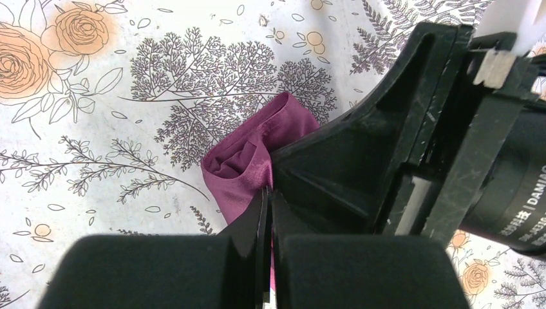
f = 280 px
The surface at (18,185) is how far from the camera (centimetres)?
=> 15.1 centimeters
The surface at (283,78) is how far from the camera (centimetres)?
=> 18.5 centimeters
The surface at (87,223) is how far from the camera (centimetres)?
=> 15.9 centimeters
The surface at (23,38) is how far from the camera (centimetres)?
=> 15.0 centimeters
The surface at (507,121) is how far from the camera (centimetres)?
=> 8.1 centimeters
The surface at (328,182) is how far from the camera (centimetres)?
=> 12.8 centimeters
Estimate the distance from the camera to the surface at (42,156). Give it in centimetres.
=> 15.3 centimeters
